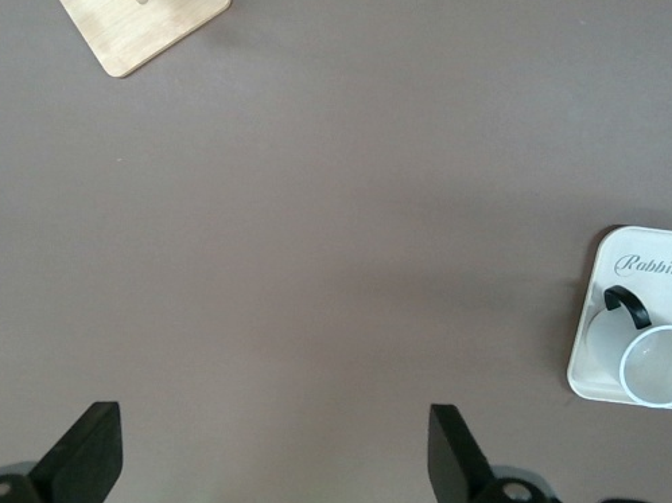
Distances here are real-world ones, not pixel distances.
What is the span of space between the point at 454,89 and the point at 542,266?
0.235 meters

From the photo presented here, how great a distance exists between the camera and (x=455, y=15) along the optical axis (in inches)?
22.17

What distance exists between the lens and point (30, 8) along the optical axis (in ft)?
1.789

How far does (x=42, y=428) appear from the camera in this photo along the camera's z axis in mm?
669

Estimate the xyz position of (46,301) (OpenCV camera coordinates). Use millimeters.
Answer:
(-359, 63, 627)

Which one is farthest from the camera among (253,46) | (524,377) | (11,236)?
(524,377)

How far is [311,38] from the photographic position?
1.850 ft

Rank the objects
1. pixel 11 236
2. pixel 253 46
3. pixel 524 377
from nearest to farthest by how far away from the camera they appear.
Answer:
pixel 253 46 < pixel 11 236 < pixel 524 377

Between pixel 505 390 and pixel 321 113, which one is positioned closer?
pixel 321 113

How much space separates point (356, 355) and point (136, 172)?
344mm

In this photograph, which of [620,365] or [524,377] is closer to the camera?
[620,365]

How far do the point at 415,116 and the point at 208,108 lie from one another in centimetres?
23.4

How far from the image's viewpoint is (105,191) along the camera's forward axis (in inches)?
23.49

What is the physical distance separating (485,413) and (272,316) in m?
0.299

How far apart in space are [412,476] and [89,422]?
64.3 cm

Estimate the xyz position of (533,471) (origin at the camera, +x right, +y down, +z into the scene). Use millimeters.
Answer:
(259, 288, 704)

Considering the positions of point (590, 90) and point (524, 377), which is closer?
point (590, 90)

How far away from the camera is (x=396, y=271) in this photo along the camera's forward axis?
63.1 cm

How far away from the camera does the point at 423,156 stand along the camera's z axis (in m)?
0.599

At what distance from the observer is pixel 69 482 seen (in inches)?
4.63

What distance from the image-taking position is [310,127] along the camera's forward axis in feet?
1.926

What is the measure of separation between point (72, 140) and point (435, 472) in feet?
1.901

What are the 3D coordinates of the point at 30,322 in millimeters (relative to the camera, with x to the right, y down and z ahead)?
(-383, 89, 632)
